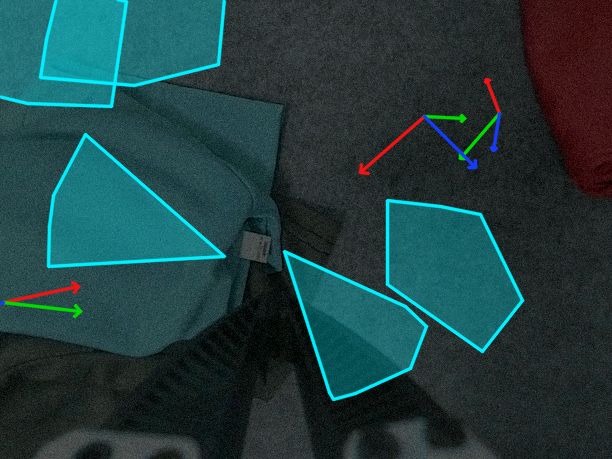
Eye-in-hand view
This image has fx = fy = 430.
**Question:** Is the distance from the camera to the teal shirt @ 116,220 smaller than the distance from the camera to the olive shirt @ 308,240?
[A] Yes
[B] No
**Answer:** A

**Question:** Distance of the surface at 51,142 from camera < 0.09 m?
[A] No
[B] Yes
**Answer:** A

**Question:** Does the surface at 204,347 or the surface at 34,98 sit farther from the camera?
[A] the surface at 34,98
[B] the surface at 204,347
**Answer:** A

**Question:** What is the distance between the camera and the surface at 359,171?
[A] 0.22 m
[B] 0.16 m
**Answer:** A

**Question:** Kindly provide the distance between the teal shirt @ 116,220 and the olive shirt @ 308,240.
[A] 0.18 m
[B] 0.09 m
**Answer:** B

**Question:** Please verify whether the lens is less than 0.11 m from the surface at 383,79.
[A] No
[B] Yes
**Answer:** A

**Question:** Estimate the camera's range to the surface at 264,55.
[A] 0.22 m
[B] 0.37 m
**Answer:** A

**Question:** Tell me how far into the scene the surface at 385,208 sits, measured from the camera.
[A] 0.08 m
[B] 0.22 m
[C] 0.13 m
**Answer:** B

